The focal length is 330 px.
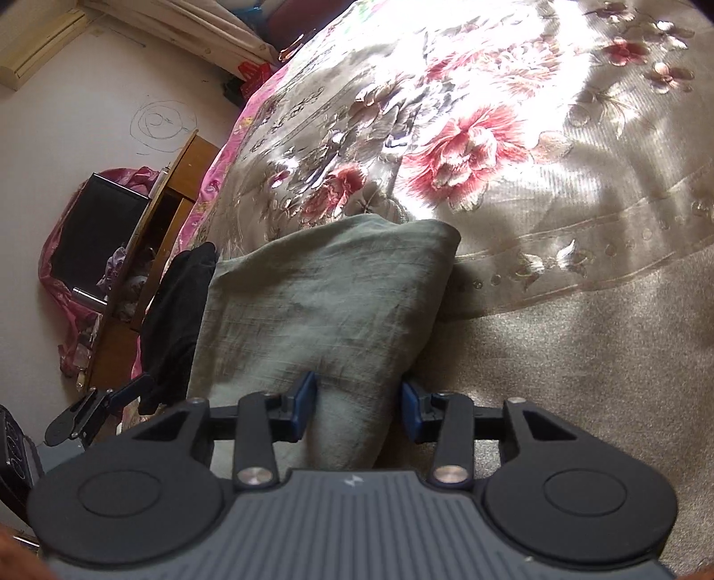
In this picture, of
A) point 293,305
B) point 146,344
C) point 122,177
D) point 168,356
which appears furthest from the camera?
point 122,177

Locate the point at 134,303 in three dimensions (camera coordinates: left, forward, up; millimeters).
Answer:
(904, 1180, -12)

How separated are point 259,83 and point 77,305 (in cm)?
178.0

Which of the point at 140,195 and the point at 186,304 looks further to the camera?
the point at 140,195

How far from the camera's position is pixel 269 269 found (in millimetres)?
209

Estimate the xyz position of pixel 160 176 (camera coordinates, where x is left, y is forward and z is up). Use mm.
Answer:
(1046, 1516, 677)

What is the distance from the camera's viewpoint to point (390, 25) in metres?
0.439

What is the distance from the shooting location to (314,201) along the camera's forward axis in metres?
0.310

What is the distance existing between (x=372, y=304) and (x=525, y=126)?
15.5 centimetres

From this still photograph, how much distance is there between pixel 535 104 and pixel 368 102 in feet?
0.761

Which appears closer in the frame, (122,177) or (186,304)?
(186,304)

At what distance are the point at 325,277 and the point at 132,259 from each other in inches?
55.44

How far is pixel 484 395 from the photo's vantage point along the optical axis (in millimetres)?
132

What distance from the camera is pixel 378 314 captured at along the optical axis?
14.0 cm

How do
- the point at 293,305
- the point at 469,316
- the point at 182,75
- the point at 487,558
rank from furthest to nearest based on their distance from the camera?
the point at 182,75
the point at 293,305
the point at 469,316
the point at 487,558

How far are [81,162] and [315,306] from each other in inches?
84.90

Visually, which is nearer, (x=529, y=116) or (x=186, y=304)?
(x=529, y=116)

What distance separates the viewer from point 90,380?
100.4cm

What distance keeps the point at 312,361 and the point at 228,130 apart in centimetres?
251.8

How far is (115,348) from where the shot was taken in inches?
43.22

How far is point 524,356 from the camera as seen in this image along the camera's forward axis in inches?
4.93

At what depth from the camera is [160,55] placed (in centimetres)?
169.9

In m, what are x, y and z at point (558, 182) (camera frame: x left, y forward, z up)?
(-0.109, 0.143, 0.062)
